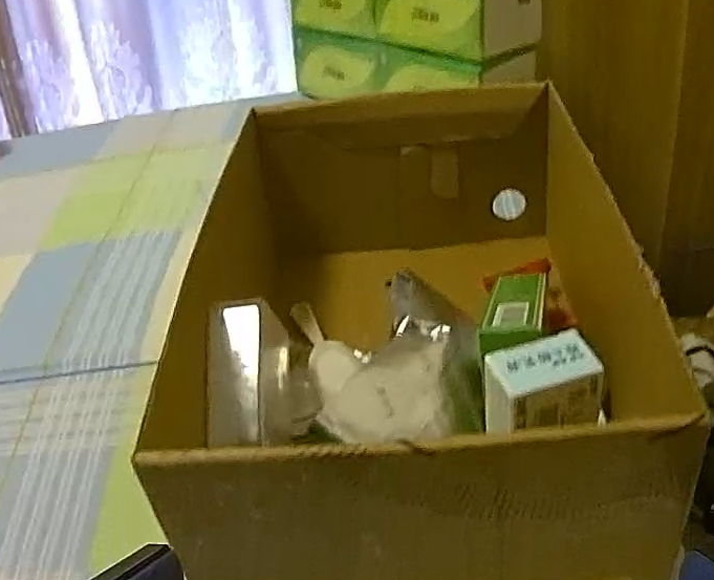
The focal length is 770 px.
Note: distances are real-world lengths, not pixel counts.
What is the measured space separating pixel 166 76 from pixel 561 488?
1.685 meters

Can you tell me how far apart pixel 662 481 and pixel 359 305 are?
1.021ft

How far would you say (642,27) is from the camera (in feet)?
2.860

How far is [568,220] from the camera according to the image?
0.509 meters

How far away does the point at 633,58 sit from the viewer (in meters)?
0.893

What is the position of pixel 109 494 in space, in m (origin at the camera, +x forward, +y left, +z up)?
(0.441, 0.149, -0.118)

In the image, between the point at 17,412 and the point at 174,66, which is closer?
the point at 17,412

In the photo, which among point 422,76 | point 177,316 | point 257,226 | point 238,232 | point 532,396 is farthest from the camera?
point 422,76

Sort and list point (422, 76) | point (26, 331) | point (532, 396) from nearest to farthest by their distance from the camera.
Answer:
point (532, 396) → point (26, 331) → point (422, 76)

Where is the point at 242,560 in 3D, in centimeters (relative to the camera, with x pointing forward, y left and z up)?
(30.7, 4.8, -11.0)

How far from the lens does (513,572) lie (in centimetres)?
30.9

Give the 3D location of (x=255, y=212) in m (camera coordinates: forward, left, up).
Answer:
(0.534, 0.070, 0.053)

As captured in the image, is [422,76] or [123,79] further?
[123,79]

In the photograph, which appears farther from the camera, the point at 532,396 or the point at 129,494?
the point at 129,494

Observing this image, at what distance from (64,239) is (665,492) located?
1.915 feet

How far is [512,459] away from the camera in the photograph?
26.9 cm

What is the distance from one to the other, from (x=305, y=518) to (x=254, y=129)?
330 millimetres

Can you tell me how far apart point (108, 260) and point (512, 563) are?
46.9cm

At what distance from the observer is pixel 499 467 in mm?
271

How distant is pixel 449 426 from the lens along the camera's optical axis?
14.07 inches

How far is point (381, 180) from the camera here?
57.4 cm

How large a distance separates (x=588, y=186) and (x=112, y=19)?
1507mm

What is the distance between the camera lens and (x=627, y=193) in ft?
3.302
